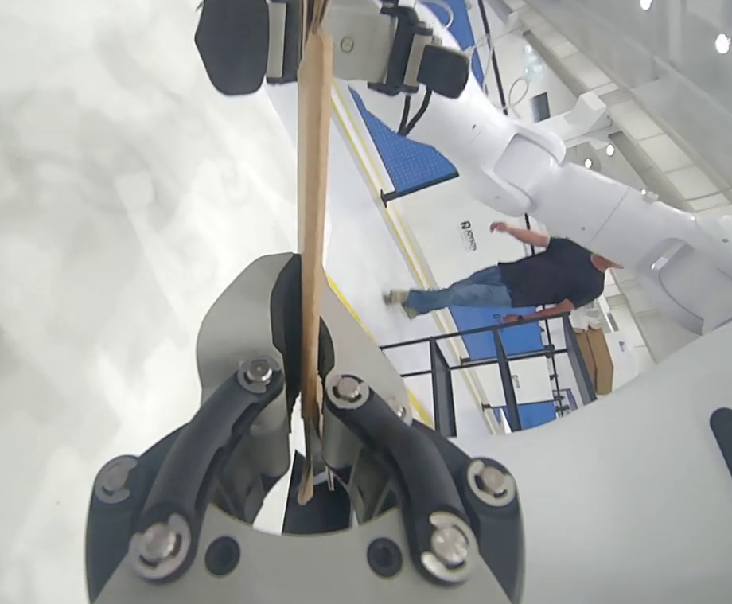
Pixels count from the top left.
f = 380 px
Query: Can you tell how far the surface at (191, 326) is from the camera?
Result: 12.8 in
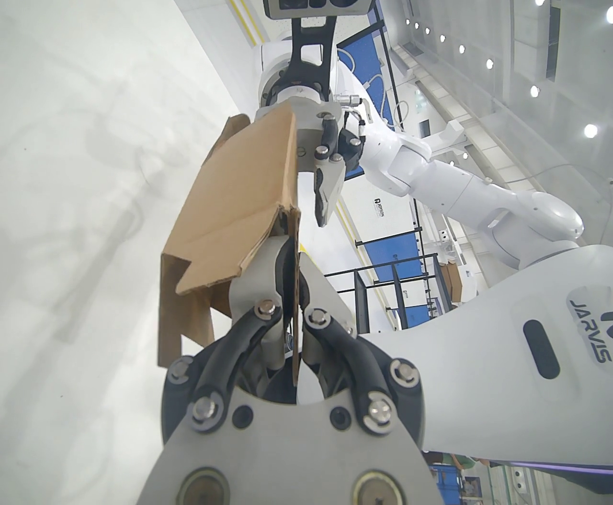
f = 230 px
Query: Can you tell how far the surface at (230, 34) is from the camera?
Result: 71.8 in
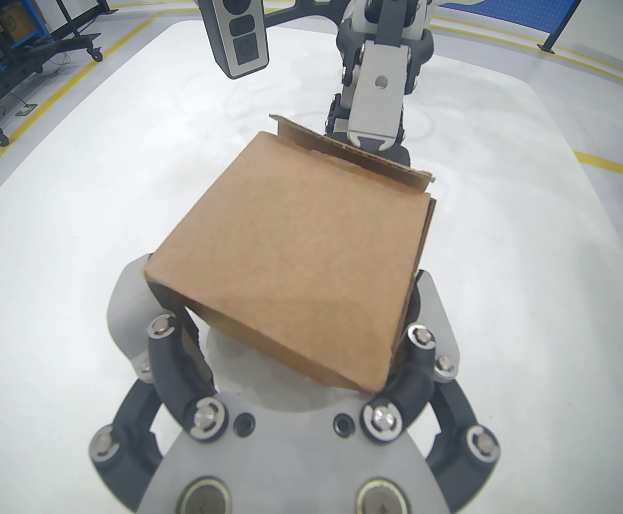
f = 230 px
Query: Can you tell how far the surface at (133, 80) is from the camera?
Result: 10.6 in
